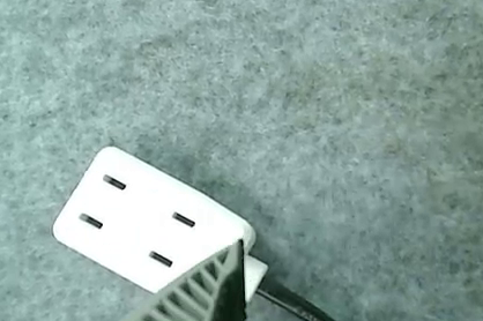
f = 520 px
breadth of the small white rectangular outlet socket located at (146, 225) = 34 millimetres.
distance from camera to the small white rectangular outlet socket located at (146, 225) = 120 millimetres.
